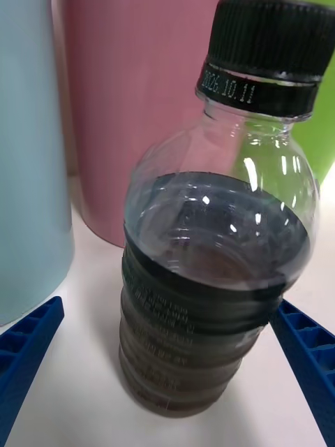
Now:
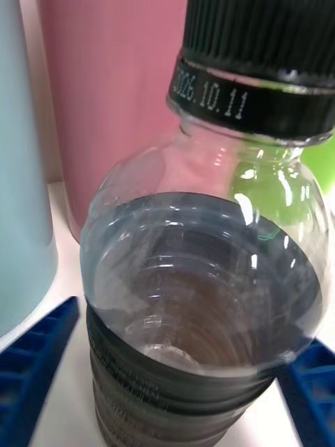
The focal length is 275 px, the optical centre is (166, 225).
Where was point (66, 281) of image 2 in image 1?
[83, 264]
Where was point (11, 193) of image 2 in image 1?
[43, 179]
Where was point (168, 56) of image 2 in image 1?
[179, 58]
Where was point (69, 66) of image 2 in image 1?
[91, 68]
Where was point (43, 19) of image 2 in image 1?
[68, 27]
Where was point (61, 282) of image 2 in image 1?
[78, 264]
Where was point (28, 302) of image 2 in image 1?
[52, 280]
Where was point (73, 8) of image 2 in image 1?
[97, 18]
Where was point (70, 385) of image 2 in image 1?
[94, 350]
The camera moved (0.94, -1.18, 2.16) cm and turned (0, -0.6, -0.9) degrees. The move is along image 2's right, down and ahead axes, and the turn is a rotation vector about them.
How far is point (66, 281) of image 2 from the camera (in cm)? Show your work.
Same point in image 1: (83, 264)
Lens distortion: small
Without the rotation = (83, 264) rotated by (0, 0.6, 0.9) degrees = (86, 263)
Shift in x = 86 - 66 = 20 px
Pixels from centre = 86 - 166 = -80 px
Depth = (focal length * move right - pixels from centre * move ahead) / shift = (275 * 0.94 - (-80) * 2.16) / 20 = (258.5 - (-172.8)) / 20 = 431.3 / 20 = 21.6 cm
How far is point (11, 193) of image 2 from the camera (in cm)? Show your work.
Same point in image 1: (43, 179)
Lens distortion: small
Without the rotation = (43, 179) rotated by (0, 0.6, 0.9) degrees = (47, 177)
Shift in x = 47 - 11 = 36 px
Pixels from centre = 47 - 166 = -119 px
Depth = (focal length * move right - pixels from centre * move ahead) / shift = (275 * 0.94 - (-119) * 2.16) / 36 = (258.5 - (-257.04)) / 36 = 515.54 / 36 = 14.3 cm
